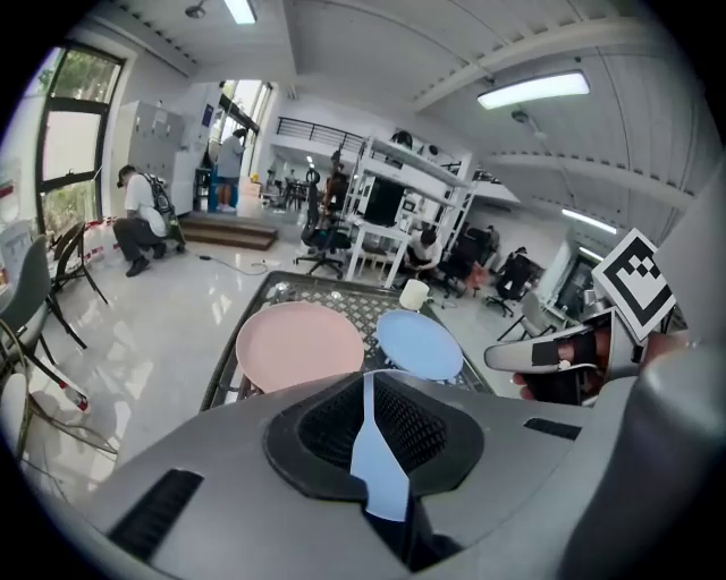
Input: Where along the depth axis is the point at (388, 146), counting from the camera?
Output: I'd estimate 192.2 cm.
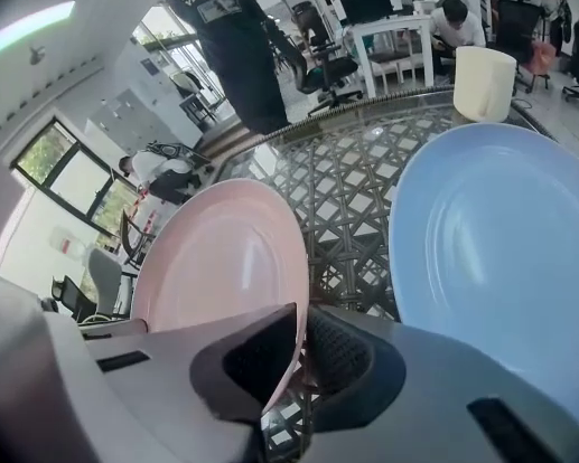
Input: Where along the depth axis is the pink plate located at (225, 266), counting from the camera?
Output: I'd estimate 15.5 cm.
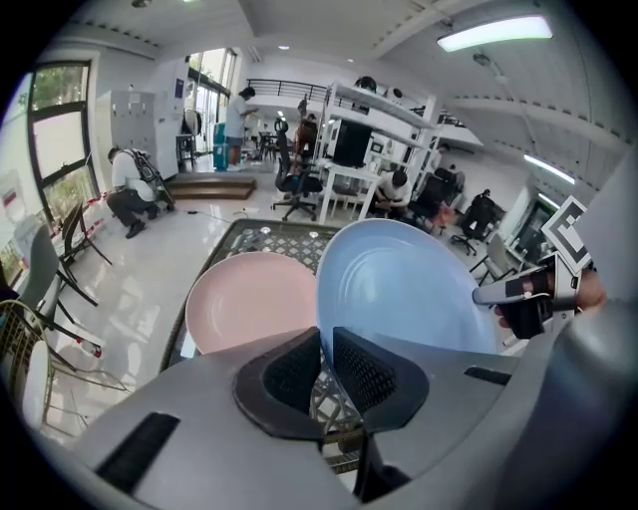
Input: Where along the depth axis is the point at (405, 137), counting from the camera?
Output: I'd estimate 187.1 cm.
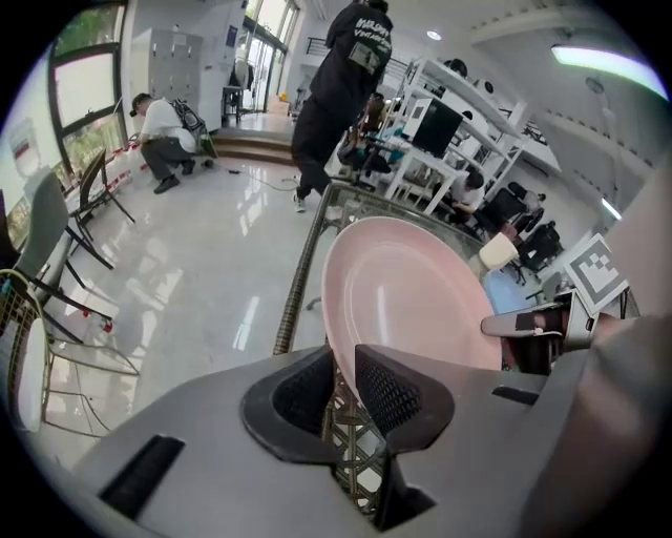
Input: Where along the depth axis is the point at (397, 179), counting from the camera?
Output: I'd estimate 131.1 cm.
